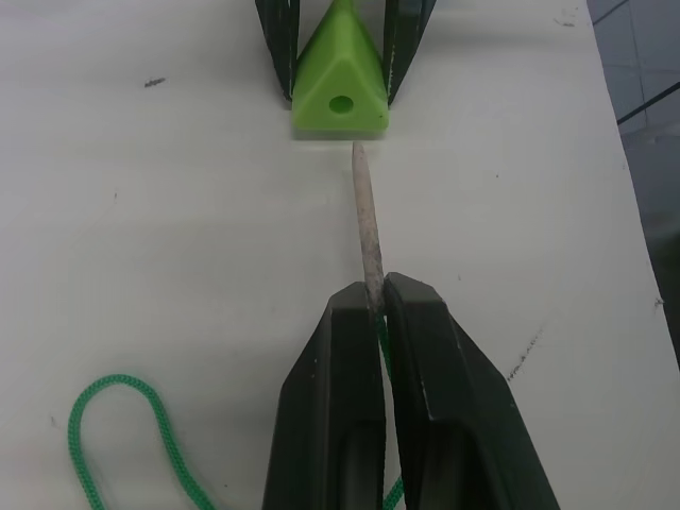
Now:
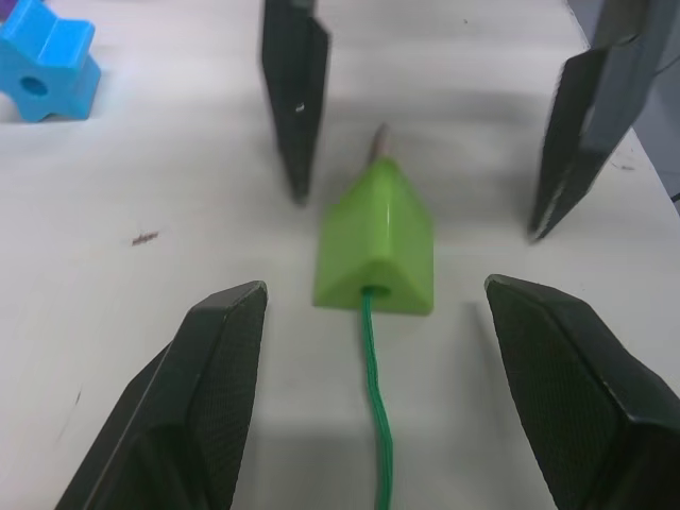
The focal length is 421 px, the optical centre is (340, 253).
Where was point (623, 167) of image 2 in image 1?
[564, 24]
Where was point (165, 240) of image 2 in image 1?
[169, 85]
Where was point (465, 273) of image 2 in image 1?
[412, 109]
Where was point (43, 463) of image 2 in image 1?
[97, 236]
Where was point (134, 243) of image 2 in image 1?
[146, 86]
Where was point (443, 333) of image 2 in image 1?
[389, 152]
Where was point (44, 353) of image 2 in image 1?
[86, 167]
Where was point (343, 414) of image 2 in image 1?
[309, 205]
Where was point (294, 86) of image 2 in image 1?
out of view
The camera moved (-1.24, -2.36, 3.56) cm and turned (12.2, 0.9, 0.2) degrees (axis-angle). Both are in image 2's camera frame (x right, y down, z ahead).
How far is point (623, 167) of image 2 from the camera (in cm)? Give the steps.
In image 1: (564, 24)
Lens distortion: small
Corrected for the turn = (564, 24) rotated by (-12.2, -0.9, -0.2) degrees = (537, 130)
Shift in x = 537 − 623 = -86 px
Pixels from centre = 537 − 340 = 197 px
Depth = (focal length × move right − pixels from centre × move ahead) ÷ shift = (421 × (-1.24) − 197 × 3.56) ÷ (-86) = (-522.04 − 701.32) ÷ (-86) = -1223.36 ÷ (-86) = 14.2 cm
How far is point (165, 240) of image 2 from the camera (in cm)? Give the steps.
In image 1: (169, 85)
Lens distortion: small
Corrected for the turn = (169, 85) rotated by (-12.2, -0.9, -0.2) degrees = (171, 182)
Shift in y = 182 − 240 = -58 px
Pixels from centre = 182 − 253 = -71 px
Depth = (focal length × move down − pixels from centre × move ahead) ÷ shift = (421 × (-2.36) − (-71) × 3.56) ÷ (-58) = (-993.56 − (-252.76)) ÷ (-58) = -740.8 ÷ (-58) = 12.8 cm
